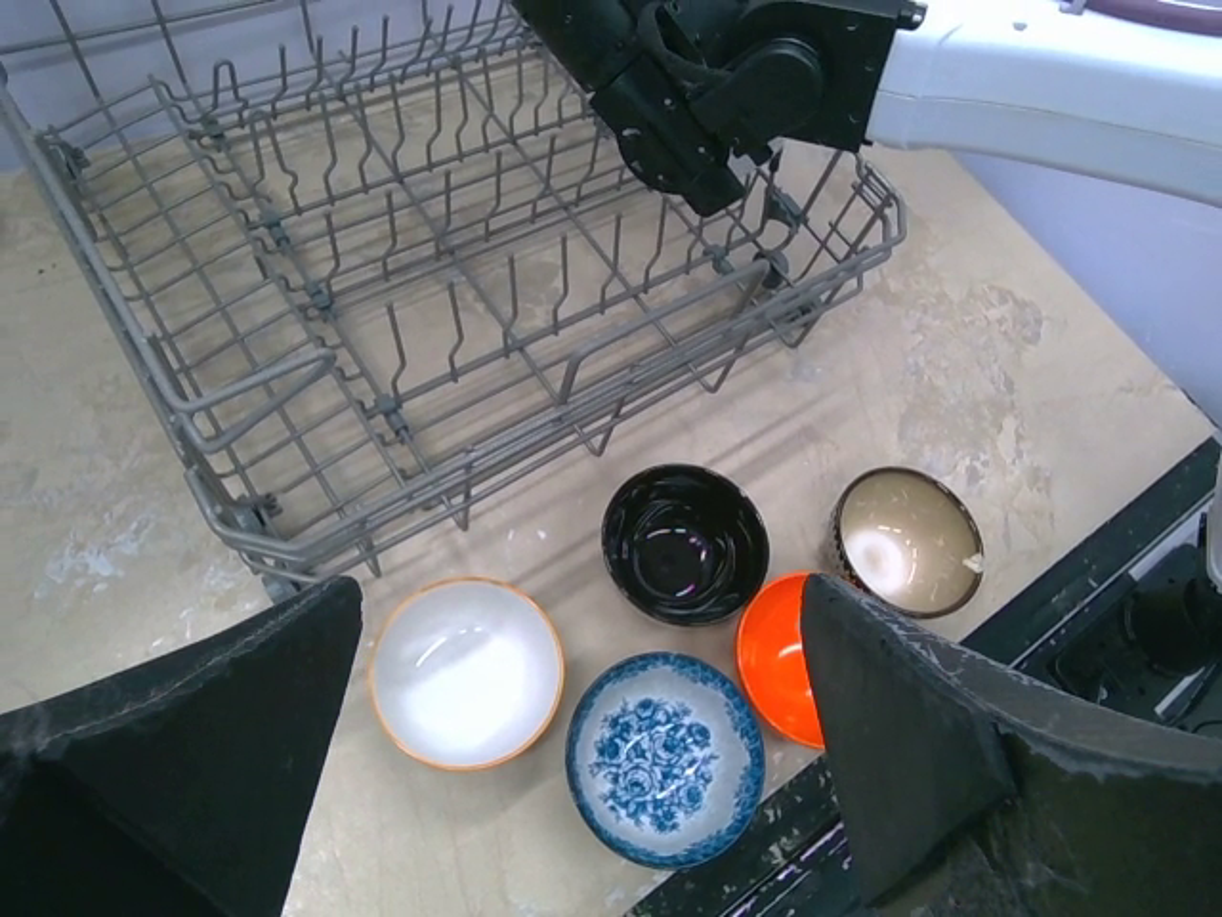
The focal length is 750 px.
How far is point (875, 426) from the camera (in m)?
0.633
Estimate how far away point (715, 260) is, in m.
0.646
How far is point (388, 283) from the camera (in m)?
0.597
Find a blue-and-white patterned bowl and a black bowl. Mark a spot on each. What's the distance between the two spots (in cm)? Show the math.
Blue-and-white patterned bowl: pixel (663, 755), depth ≈ 47.6 cm
Black bowl: pixel (684, 539), depth ≈ 53.4 cm
Offset across the image ≈ 13.4 cm
Depth offset = 53.4 - 47.6 = 5.8 cm
Distance = sqrt(offset across the image^2 + depth offset^2) = sqrt(13.4^2 + 5.8^2) = 14.6 cm
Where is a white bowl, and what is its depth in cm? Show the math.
Position in the image: (468, 660)
Edges: (371, 674), (562, 674)
Apparent size = 562 - 371 = 191 px
Actual size ≈ 11.3 cm
Distance from the camera = focal length * actual size / apparent size = 750 * 11.3 / 191 = 44.4 cm
